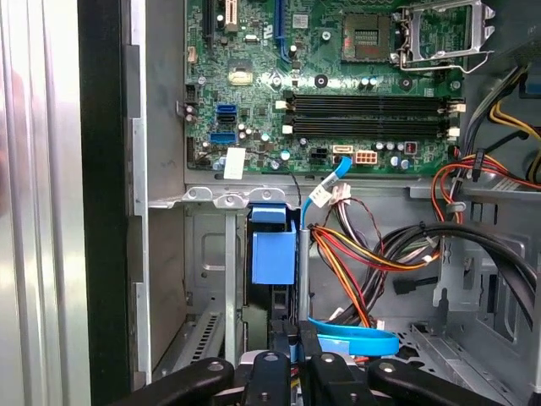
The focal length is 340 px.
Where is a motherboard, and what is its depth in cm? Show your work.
Location: (296, 82)
Endpoints: (185, 87), (461, 87)
Size in the image = 461 − 185 = 276 px
Physical size ≈ 24.3 cm
Depth = focal length × physical size / size in the image = 340 × 24.3 / 276 = 29.9 cm
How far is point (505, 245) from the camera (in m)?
0.223
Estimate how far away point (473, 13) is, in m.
0.268
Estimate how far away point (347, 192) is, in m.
0.305
